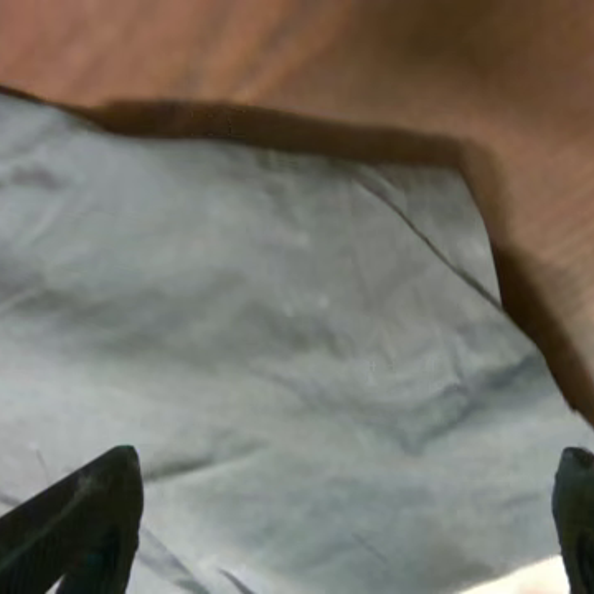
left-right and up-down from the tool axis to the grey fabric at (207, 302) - Left 6.1 cm and down 2.8 cm
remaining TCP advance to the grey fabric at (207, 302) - 13.7 cm
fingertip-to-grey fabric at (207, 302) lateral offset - Left 6.1 cm
